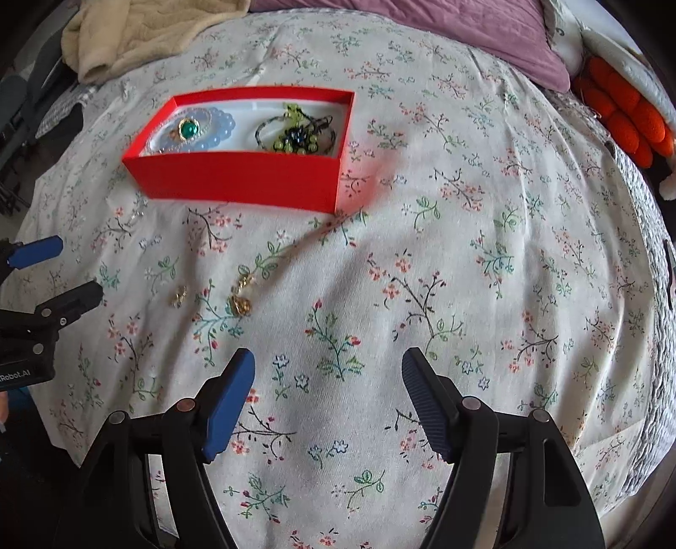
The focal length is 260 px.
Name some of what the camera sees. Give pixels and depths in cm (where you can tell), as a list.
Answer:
- green stone (188, 128): 16.3 cm
- gold pendant (241, 304): 17.0 cm
- red open box (237, 180): 16.6 cm
- bedspread (485, 262): 18.1 cm
- beige blanket (140, 33)
- purple pillow (464, 30)

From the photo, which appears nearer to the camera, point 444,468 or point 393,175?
point 444,468

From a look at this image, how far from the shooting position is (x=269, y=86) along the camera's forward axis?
0.565ft

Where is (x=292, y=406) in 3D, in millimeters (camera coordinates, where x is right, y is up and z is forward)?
(-24, -75, 147)

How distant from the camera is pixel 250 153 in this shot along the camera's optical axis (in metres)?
0.141

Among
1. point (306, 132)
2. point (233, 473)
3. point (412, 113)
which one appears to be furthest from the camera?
point (412, 113)

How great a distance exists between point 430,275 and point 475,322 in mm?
49

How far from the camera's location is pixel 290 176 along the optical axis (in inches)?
6.27

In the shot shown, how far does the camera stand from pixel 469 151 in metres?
0.221

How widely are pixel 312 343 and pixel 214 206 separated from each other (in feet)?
0.433

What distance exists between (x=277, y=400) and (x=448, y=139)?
11.36 inches

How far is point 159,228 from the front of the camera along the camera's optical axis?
0.186 metres

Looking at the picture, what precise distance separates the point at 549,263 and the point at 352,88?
0.289 metres

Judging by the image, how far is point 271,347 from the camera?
162 mm

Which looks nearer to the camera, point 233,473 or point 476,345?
point 233,473

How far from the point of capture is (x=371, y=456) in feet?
0.440

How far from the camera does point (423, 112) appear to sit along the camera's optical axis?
233 mm

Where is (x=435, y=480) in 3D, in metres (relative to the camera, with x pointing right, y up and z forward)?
(0.069, -0.130, 0.126)
